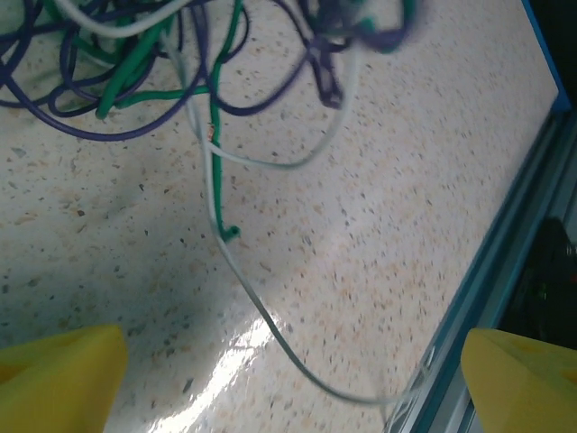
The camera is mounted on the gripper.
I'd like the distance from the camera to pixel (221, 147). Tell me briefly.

Pixel (221, 147) is at a depth of 14.9 cm.

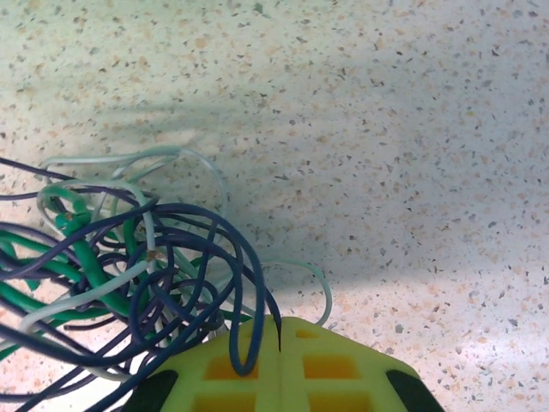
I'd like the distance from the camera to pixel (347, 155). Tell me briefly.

Pixel (347, 155) is at a depth of 13.7 cm.

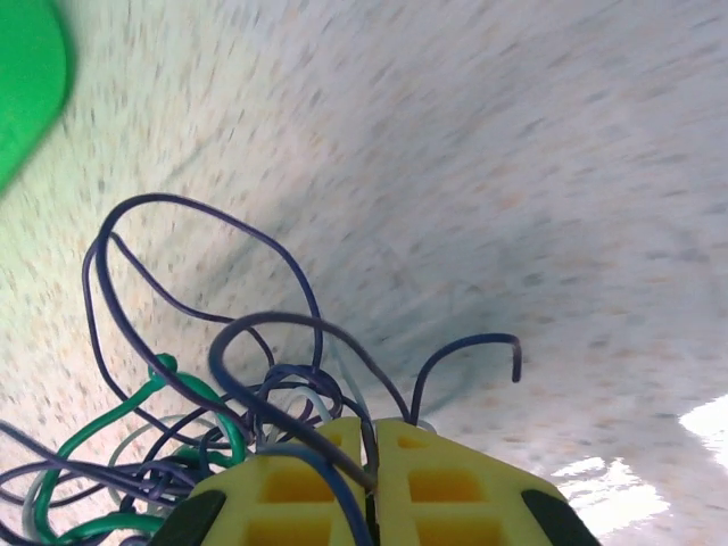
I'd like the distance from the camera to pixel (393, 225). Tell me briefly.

Pixel (393, 225) is at a depth of 13.6 cm.

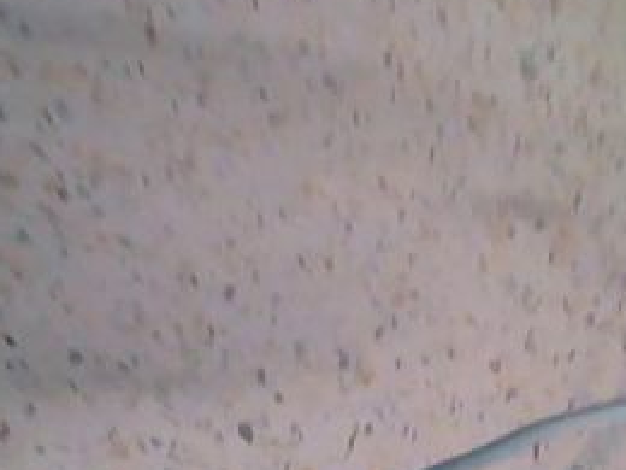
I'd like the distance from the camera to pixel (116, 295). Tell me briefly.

Pixel (116, 295) is at a depth of 18.4 cm.

